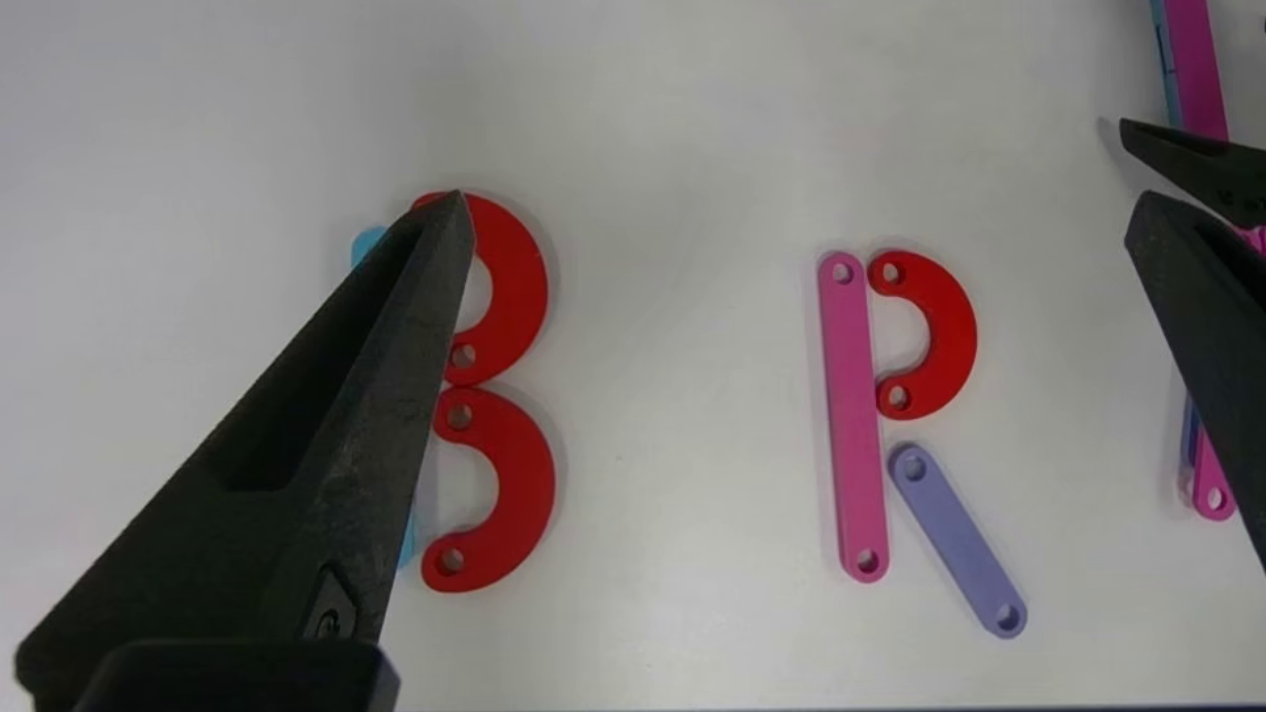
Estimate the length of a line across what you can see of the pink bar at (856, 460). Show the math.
Real size ≈ 13.2 cm
Endpoints: (840, 252), (866, 582)
Apparent size = sqrt((866 - 840)^2 + (582 - 252)^2) = 331 px
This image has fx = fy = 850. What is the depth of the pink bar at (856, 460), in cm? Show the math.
Distance = focal length * real size / apparent size = 850 * 13.2 / 331 = 33.9 cm
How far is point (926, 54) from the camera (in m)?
0.374
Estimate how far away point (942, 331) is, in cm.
35.1
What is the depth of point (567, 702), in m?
0.308
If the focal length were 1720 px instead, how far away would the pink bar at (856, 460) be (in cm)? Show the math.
Distance = focal length * real size / apparent size = 1720 * 13.2 / 331 = 68.6 cm
